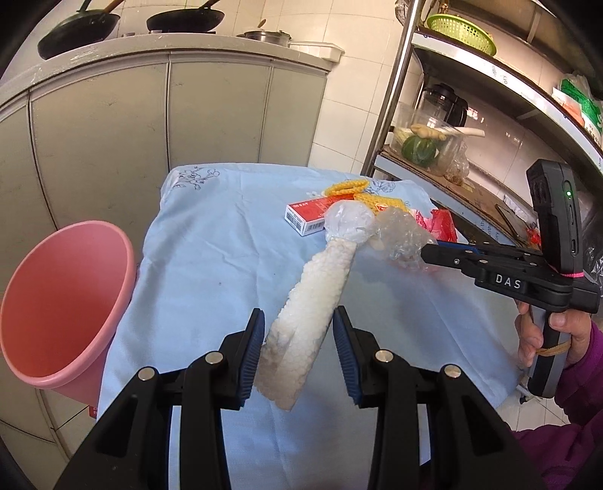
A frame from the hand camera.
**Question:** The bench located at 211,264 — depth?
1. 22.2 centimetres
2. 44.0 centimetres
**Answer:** 1

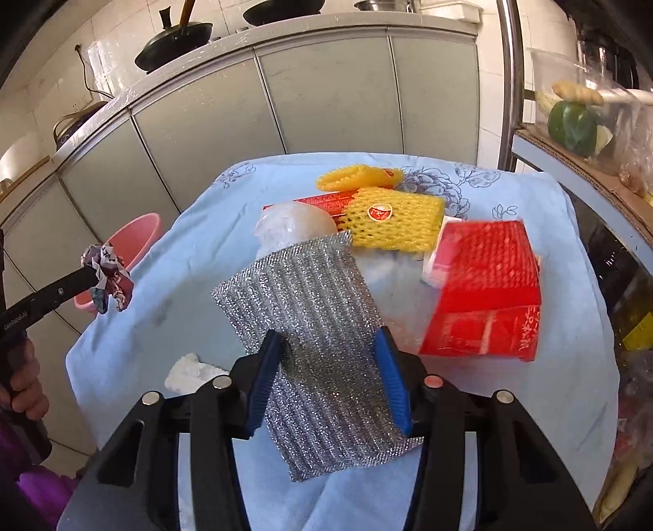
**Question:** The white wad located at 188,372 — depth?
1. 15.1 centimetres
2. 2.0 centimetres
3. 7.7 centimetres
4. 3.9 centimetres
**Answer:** 1

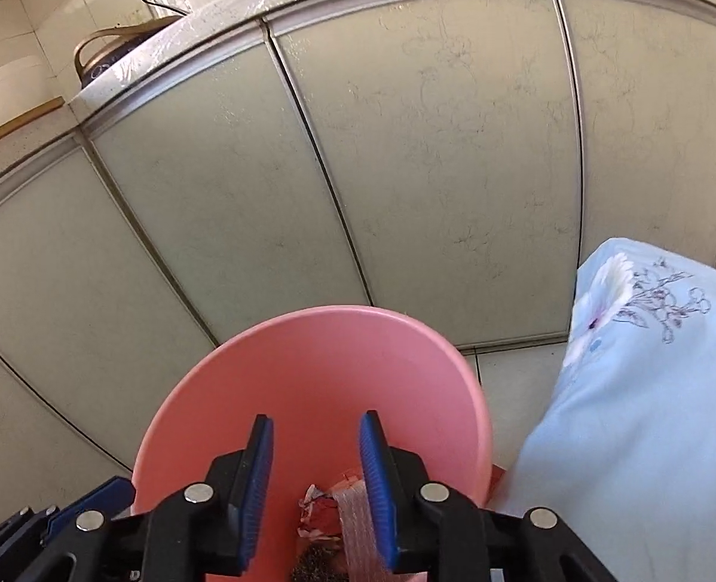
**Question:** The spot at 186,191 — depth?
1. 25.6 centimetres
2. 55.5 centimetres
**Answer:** 2

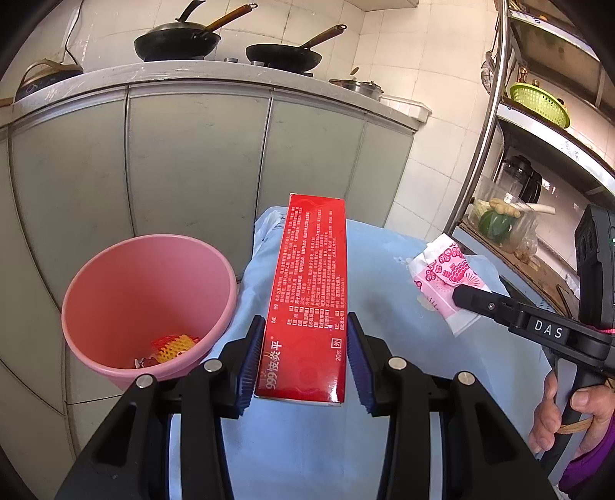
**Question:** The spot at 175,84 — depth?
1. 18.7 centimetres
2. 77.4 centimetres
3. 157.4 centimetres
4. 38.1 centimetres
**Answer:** 4

